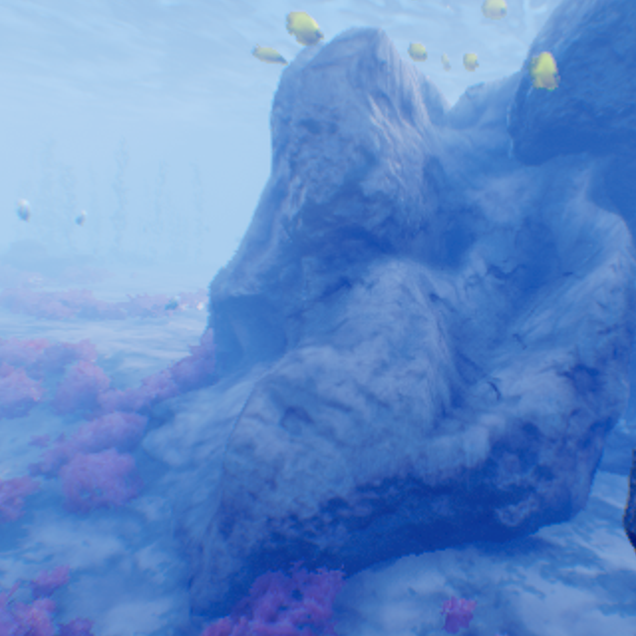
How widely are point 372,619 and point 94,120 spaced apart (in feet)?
226

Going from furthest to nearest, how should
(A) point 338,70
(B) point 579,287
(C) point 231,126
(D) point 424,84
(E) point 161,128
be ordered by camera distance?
(E) point 161,128 > (C) point 231,126 > (D) point 424,84 > (A) point 338,70 > (B) point 579,287

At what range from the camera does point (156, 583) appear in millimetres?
8794

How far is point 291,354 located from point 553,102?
5.94m

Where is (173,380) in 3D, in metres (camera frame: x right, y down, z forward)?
(-2.64, 1.20, 12.77)

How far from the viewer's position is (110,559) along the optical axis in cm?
933

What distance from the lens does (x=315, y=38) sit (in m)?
10.4

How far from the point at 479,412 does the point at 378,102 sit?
17.3 feet

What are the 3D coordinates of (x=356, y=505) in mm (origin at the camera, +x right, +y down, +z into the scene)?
(544, 2379, 8070)

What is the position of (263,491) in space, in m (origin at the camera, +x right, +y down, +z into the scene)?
(-0.62, 2.20, 8.23)

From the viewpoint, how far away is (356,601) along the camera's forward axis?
780 cm

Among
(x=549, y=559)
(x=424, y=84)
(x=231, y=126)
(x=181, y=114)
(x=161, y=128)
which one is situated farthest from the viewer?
(x=161, y=128)

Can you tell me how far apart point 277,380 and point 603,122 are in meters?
6.71

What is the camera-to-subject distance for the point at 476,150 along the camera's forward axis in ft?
39.0

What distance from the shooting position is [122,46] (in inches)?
1498

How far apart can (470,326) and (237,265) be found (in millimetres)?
5209

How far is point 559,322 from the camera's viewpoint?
9.13 m

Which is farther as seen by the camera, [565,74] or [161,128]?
[161,128]

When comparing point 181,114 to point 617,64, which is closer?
point 617,64

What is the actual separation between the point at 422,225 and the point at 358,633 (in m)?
6.18

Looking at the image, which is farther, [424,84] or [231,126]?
[231,126]

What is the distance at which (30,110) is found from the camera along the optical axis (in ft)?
214

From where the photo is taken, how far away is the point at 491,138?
11.9 metres
